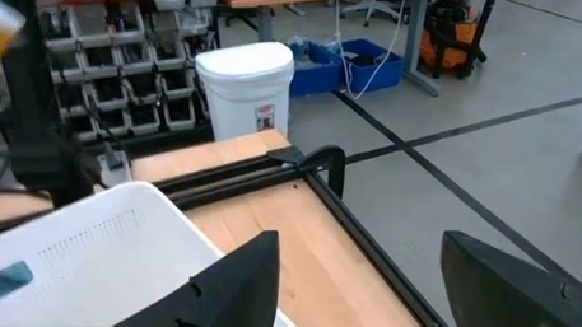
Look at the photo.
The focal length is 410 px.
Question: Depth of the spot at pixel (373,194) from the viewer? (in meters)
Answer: It's roughly 2.092 meters from the lens.

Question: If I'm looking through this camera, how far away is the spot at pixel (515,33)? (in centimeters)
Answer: 421.4 centimeters, roughly.

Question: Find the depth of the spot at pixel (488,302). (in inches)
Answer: Close to 3.0 inches.

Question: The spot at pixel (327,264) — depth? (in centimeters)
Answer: Close to 58.8 centimeters.

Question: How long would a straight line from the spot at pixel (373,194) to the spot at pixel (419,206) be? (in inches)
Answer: It comes to 9.4 inches.

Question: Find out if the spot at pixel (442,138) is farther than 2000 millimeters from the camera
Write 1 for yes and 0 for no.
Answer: 1

